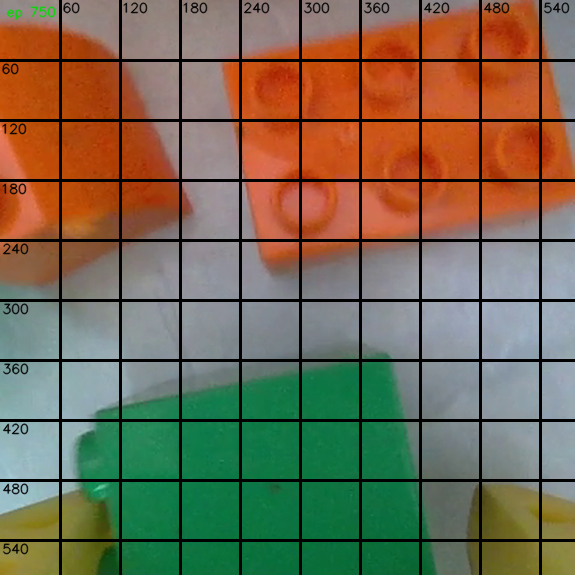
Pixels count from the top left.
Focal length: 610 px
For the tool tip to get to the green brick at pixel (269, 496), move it 0.3 centimetres to the left, 1.7 centimetres up and 1.3 centimetres back.
